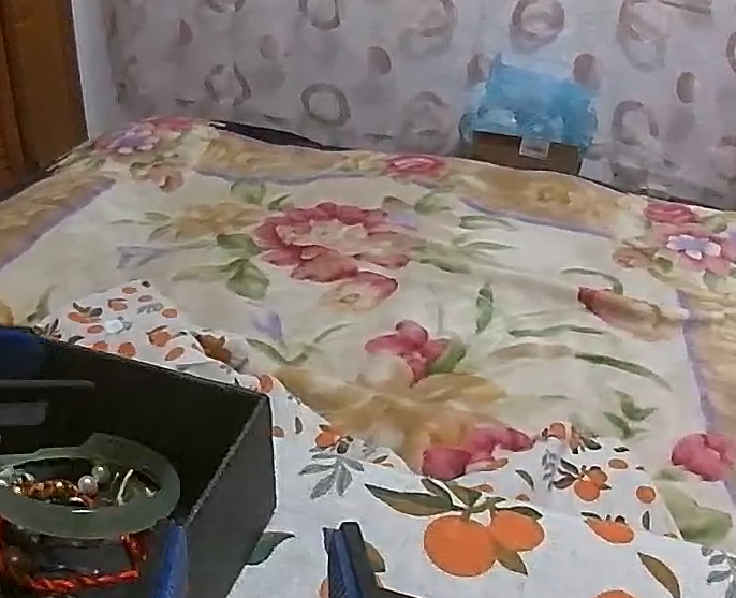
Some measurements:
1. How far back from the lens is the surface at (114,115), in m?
approximately 2.199 metres
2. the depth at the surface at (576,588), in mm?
approximately 207 millimetres
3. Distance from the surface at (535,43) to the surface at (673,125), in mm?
approximately 457 millimetres
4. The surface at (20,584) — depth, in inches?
approximately 6.3 inches
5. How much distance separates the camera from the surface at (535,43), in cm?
approximately 179.6 centimetres
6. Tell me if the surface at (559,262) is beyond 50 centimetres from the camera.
yes
